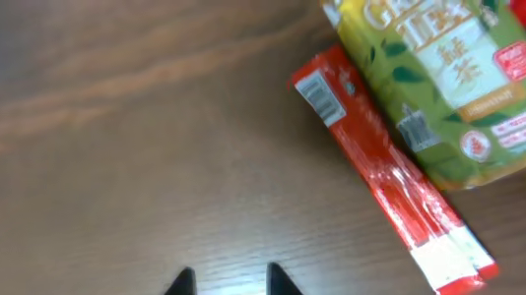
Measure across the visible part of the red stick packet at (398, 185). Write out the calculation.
Real span ≈ 15.9 cm
Edges: (309, 62), (474, 289)
Span in the image = √((474 - 309)² + (289 - 62)²) = 281 px
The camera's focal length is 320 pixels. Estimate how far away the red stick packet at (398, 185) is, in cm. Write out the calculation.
Depth = focal length · real span / span in the image = 320 · 15.9 / 281 = 18.1 cm
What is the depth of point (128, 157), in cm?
23.2
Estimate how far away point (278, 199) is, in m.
0.205
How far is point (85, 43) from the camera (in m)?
0.241
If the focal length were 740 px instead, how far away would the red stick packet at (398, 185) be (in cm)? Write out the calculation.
Depth = focal length · real span / span in the image = 740 · 15.9 / 281 = 41.9 cm
